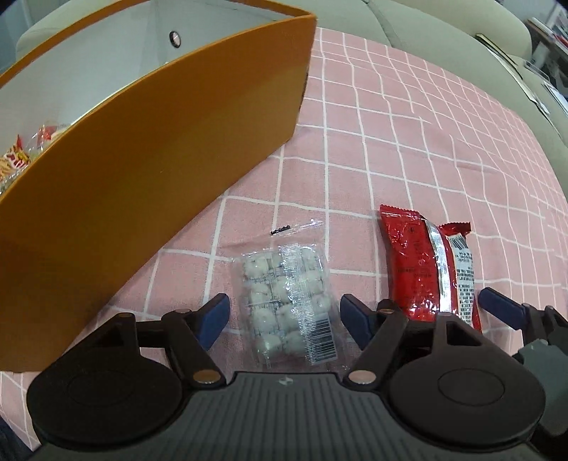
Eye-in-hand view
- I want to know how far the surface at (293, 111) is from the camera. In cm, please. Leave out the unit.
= 18.6
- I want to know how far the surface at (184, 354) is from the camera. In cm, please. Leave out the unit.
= 6.9
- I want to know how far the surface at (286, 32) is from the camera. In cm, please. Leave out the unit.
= 11.4
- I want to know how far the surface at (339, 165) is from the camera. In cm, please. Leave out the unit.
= 21.5
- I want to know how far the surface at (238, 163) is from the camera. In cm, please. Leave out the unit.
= 17.7
